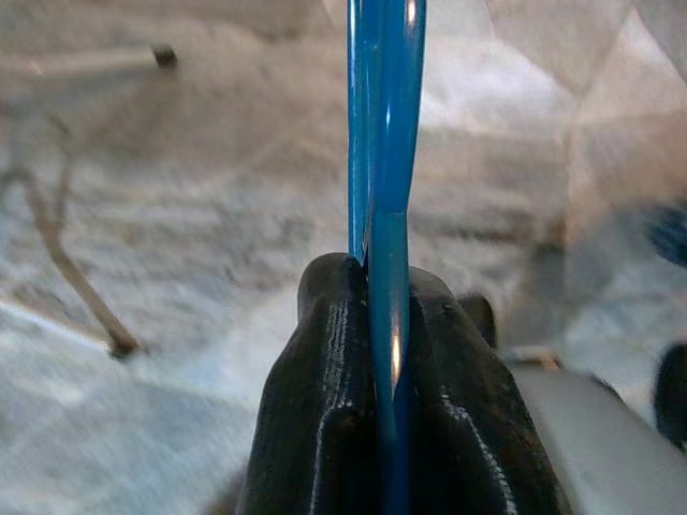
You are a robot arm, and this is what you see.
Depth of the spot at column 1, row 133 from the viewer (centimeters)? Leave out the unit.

80.4

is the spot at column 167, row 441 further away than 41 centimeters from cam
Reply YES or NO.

YES.

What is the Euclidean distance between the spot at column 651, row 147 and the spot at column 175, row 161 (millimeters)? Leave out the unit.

735

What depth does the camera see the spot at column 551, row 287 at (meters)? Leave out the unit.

0.639

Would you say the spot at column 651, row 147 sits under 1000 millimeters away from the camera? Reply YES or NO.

YES.

